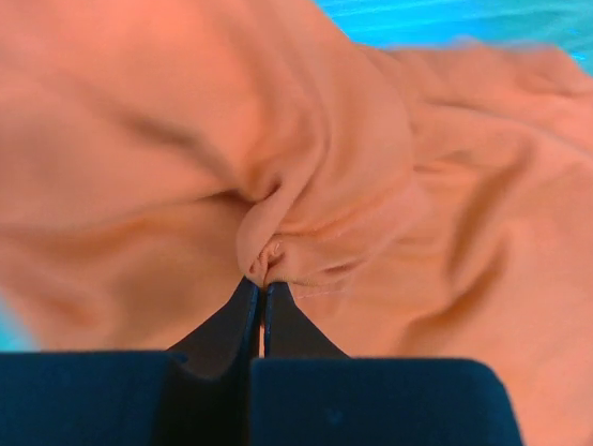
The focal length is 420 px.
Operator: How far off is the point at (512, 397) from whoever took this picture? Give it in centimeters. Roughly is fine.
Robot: Around 22 centimeters
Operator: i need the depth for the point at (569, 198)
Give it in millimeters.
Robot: Around 202 millimeters
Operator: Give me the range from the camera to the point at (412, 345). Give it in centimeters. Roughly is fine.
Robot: Around 21 centimeters
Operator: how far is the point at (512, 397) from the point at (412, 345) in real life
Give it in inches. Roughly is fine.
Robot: Around 3 inches
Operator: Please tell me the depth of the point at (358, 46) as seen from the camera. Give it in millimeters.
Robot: Around 174 millimeters
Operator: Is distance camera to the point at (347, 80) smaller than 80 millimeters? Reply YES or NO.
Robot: NO
